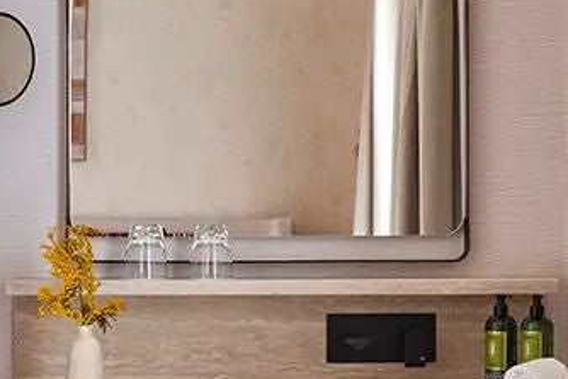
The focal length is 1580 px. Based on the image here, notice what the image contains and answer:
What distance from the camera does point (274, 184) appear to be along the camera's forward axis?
315cm

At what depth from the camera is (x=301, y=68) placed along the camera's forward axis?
3.16m

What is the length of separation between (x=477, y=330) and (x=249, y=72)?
0.69m

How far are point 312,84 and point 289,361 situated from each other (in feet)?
1.82

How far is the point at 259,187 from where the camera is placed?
10.3ft

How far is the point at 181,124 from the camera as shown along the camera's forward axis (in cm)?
315

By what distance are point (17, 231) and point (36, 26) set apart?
42 centimetres

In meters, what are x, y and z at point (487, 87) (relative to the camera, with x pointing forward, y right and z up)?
(3.21, 0.41, 0.21)

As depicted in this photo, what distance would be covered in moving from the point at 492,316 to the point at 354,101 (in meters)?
0.51

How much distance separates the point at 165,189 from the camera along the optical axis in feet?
10.3

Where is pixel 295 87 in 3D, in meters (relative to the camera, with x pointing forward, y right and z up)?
(3.16, 0.02, 0.20)

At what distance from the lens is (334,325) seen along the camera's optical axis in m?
3.13

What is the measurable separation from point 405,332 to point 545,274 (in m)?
0.31

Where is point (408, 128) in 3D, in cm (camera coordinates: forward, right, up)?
(317, 25, 12)

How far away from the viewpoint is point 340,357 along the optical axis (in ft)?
10.3

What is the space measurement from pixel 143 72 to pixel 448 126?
62 cm

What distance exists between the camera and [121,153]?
314cm

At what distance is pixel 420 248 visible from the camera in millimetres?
3189
